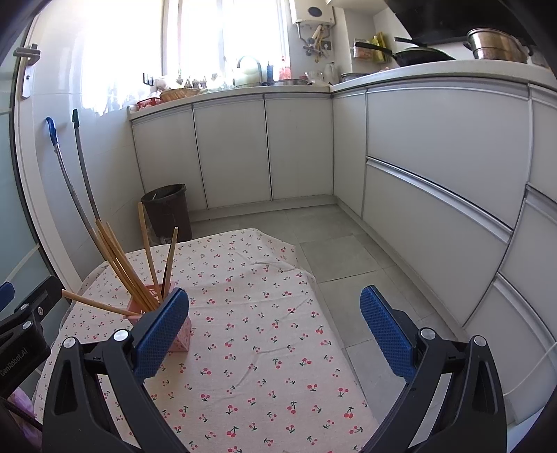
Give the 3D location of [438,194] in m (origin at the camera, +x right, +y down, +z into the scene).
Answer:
(0.482, -0.104, 0.492)

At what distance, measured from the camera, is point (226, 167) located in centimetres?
117.9

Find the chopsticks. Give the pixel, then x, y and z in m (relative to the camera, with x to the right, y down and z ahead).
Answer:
(122, 268), at (-0.235, 0.059, 0.267)

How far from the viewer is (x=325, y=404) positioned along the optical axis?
0.21 m

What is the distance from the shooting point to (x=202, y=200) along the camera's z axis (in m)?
1.25

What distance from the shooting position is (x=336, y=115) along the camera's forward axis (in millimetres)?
1067

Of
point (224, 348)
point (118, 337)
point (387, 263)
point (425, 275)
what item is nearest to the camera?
point (118, 337)

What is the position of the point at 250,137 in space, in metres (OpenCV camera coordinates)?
(-0.138, -0.519, 1.116)

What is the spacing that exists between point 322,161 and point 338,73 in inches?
33.47

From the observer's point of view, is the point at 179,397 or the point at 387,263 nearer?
the point at 179,397

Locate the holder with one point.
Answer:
[181,336]

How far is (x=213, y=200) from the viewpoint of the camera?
1267 millimetres

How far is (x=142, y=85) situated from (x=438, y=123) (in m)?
1.65

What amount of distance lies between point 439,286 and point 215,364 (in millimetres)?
664

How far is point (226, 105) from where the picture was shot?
101.0 centimetres

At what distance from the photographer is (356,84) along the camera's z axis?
74.7 cm

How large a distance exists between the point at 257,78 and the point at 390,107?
1.08m

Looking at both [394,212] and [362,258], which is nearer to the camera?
[394,212]

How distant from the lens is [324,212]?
132.2 centimetres
